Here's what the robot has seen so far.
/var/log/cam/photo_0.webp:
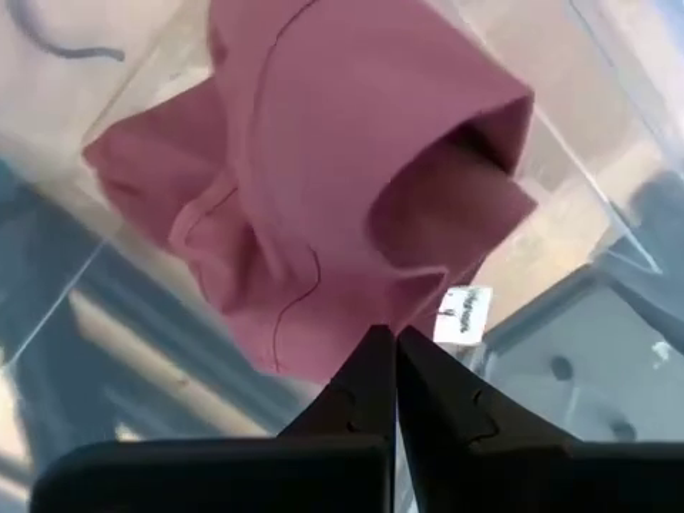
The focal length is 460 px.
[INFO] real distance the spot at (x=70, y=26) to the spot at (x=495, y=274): 242 millimetres
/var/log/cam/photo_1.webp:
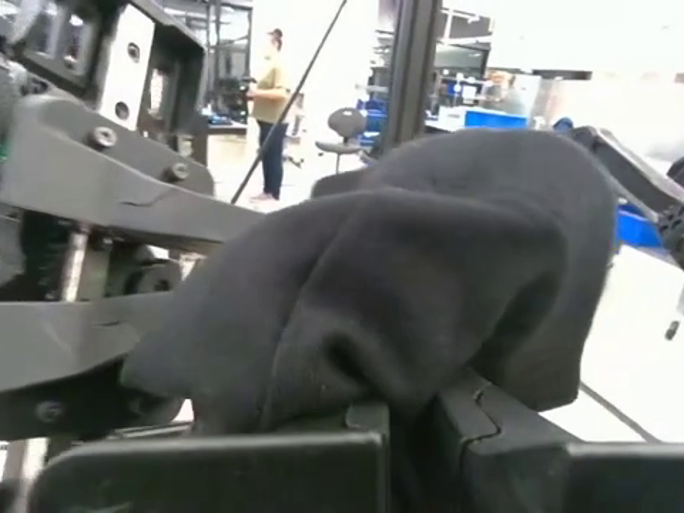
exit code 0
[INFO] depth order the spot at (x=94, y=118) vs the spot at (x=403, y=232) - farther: The spot at (x=94, y=118)
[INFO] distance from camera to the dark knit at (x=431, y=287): 79 millimetres
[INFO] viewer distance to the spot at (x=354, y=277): 78 millimetres
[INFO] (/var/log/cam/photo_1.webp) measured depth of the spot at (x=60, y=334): 117 millimetres
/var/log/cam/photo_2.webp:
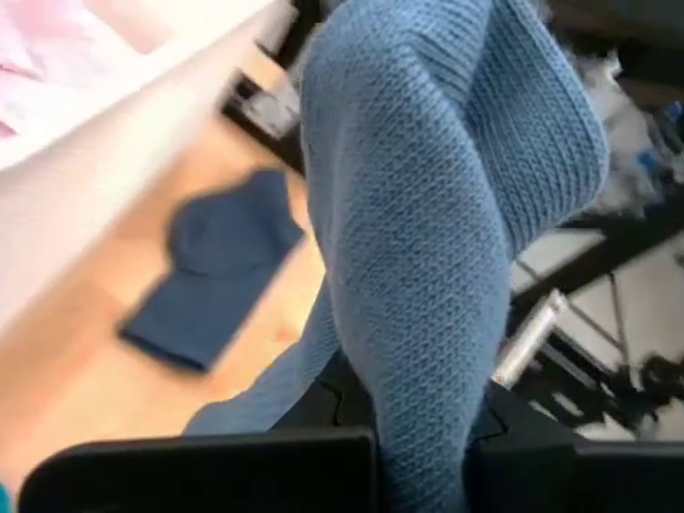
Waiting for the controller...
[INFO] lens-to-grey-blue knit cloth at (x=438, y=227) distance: 69 millimetres
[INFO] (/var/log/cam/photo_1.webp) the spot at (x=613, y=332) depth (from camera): 3112 millimetres
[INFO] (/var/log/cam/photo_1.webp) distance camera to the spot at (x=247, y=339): 83 millimetres
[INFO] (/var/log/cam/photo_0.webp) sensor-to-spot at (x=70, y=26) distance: 201 millimetres
